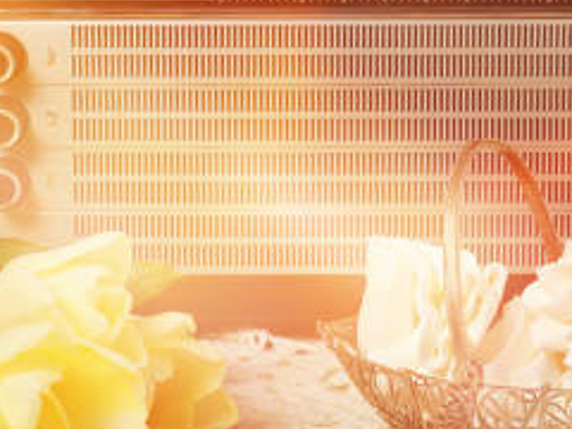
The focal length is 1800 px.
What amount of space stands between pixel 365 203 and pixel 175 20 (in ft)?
0.50

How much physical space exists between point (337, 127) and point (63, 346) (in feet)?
0.92

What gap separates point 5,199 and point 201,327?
156 mm

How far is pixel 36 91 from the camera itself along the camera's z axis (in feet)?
3.40

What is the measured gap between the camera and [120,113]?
103cm

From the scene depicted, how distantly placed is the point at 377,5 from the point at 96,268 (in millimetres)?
273

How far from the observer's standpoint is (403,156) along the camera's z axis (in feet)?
3.40

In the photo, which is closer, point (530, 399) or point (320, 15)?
point (530, 399)

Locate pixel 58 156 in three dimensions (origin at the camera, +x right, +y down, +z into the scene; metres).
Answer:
(-0.13, -0.03, 1.04)

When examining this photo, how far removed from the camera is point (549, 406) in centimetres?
80

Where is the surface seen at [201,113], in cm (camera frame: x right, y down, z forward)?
(-5, -6, 104)

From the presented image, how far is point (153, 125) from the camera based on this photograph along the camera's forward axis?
104 centimetres

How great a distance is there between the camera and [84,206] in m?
1.04

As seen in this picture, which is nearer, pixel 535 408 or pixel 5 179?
pixel 535 408

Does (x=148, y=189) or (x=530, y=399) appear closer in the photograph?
(x=530, y=399)

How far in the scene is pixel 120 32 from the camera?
3.37 ft

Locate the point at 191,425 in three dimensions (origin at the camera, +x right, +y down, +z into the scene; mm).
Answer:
(-45, 101, 871)

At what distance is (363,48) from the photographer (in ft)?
3.36

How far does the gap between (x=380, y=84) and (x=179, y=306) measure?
210mm

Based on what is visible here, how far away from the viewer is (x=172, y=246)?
1.05 m

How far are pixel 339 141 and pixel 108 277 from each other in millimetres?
240
